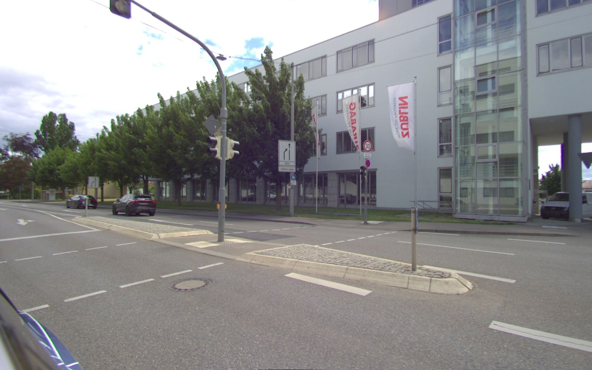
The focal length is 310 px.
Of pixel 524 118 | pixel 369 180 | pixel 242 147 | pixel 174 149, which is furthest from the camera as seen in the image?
pixel 174 149

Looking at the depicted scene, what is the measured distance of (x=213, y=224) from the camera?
50.4ft

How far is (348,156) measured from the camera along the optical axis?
27.2 meters

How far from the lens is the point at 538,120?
20413mm

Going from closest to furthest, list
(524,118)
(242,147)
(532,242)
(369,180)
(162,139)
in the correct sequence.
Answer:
(532,242), (524,118), (242,147), (369,180), (162,139)

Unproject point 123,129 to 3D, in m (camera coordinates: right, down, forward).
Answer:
(-21.02, -6.60, 38.57)

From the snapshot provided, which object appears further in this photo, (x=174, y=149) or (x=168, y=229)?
(x=174, y=149)

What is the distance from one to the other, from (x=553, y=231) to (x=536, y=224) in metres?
2.55

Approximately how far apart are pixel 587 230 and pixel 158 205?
22.0 m

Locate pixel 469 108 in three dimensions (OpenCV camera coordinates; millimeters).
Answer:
(11688, -4848, 20218)

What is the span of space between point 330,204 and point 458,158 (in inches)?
485

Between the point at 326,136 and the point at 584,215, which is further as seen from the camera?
the point at 326,136

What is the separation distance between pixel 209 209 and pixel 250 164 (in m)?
6.95

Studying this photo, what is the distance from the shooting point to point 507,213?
1614cm

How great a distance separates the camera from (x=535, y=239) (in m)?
9.78

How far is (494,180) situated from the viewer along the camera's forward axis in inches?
656

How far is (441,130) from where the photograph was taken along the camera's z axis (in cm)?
2352

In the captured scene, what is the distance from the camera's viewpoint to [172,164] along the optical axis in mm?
31776

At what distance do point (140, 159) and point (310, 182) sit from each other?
18655 mm

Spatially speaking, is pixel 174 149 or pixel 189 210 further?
pixel 174 149

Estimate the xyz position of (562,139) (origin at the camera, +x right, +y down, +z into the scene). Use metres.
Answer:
(24.71, -3.94, 28.07)

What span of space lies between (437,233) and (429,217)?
5.72 meters

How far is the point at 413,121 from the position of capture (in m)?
17.9
